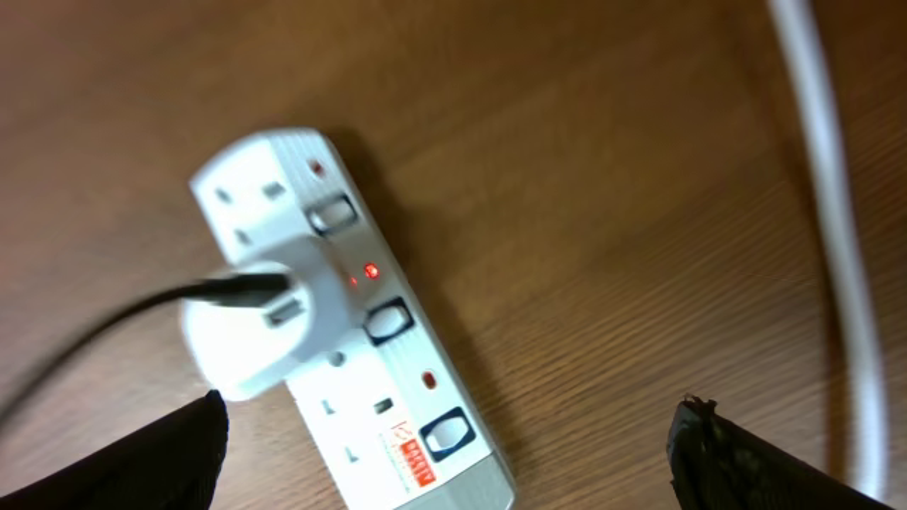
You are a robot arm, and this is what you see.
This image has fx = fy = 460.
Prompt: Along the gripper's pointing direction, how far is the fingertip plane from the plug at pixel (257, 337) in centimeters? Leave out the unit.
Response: 6.9

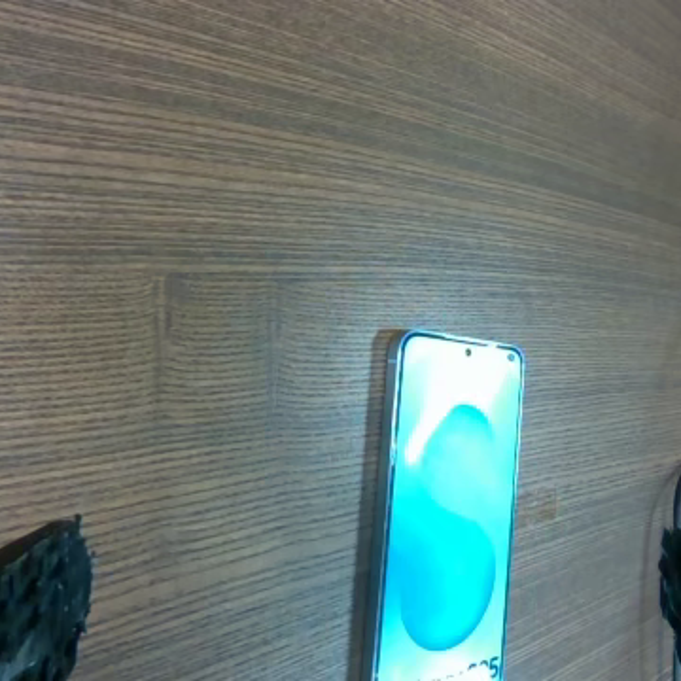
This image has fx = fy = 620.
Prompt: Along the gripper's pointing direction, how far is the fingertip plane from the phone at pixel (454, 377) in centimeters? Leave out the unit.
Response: 13.8

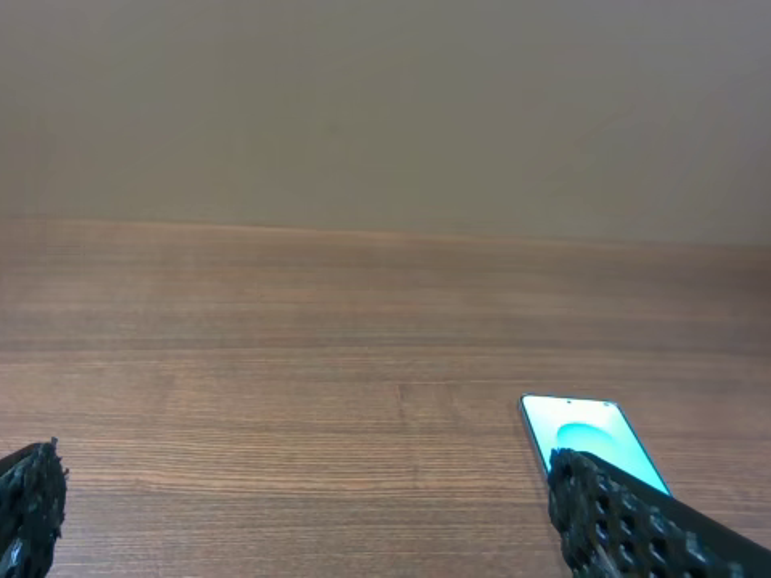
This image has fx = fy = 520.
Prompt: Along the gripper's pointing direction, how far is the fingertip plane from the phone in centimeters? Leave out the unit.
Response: 20.4

